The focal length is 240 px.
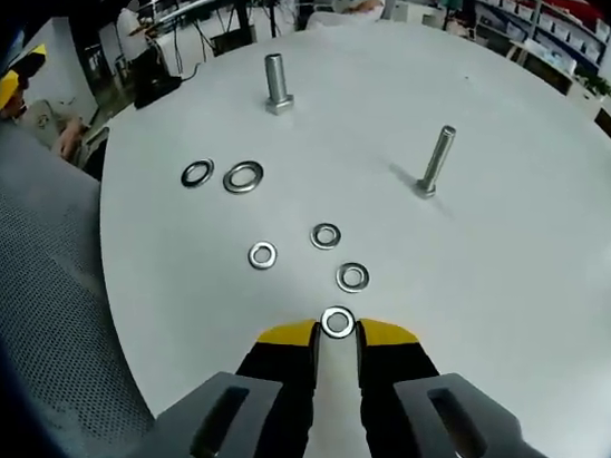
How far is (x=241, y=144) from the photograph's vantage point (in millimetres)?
217

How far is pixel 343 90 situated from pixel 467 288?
25.9 cm

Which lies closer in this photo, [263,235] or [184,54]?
[263,235]

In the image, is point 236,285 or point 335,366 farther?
point 236,285

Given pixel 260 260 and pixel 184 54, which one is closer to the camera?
pixel 260 260

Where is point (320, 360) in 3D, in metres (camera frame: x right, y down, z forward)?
(0.007, 0.072, 0.115)

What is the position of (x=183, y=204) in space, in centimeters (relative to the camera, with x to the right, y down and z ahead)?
(-10.6, -2.0, 18.5)

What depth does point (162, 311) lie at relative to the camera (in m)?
0.137

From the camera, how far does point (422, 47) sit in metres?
0.389

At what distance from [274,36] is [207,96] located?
1.700 meters

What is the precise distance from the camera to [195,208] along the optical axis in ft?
0.592

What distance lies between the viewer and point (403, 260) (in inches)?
5.51

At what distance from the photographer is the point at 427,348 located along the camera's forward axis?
0.110 m

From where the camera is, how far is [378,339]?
0.088 metres

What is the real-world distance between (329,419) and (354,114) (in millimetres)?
263

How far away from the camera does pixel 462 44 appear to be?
46.9 centimetres

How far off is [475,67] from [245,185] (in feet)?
1.820
